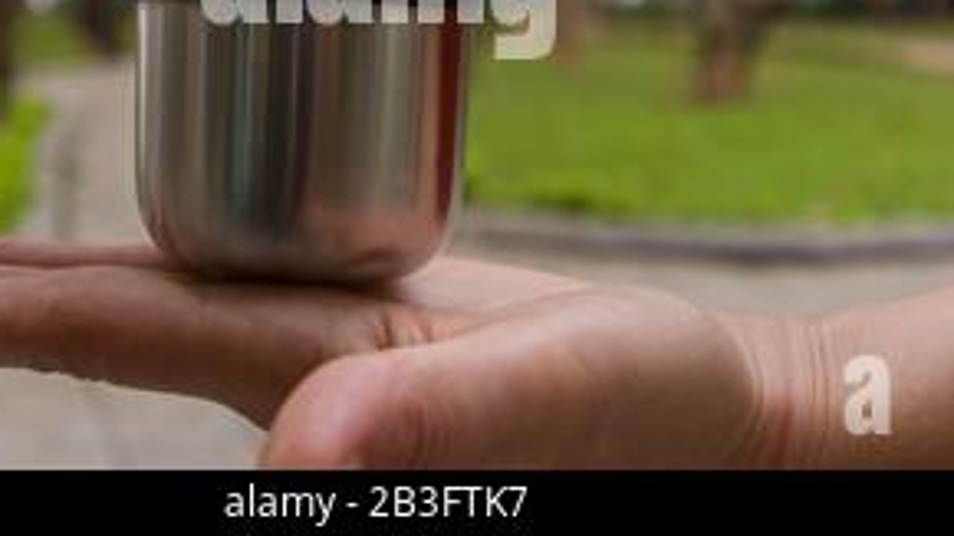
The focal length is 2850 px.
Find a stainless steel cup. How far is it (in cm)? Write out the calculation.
Location: (297, 139)
Edges: (136, 116), (462, 162)
Apparent size = √((462 - 136)² + (162 - 116)²) = 329 px
Actual size ≈ 7.1 cm
Distance from the camera = focal length × actual size / apparent size = 2850 × 7.1 / 329 = 61.5 cm
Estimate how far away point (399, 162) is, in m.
0.619
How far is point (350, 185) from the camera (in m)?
0.615
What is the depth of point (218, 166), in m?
0.616
